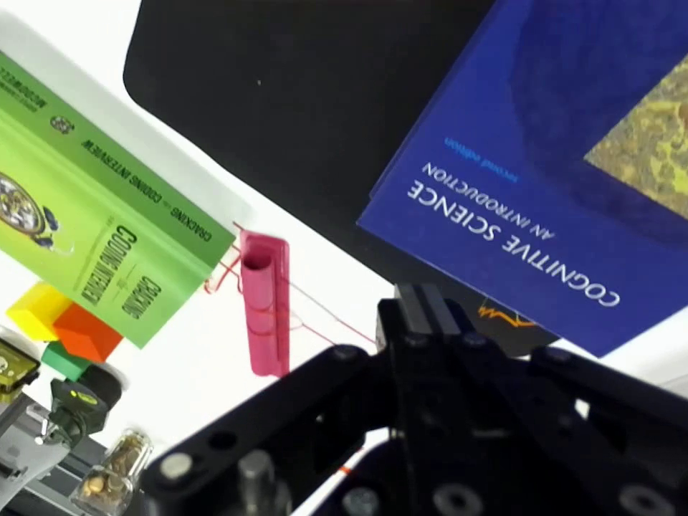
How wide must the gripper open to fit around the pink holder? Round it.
About 4 centimeters.
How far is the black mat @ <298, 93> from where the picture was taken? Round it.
About 31 centimeters.
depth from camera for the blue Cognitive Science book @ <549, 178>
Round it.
About 25 centimeters.
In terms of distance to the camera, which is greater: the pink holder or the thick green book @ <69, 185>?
The pink holder.
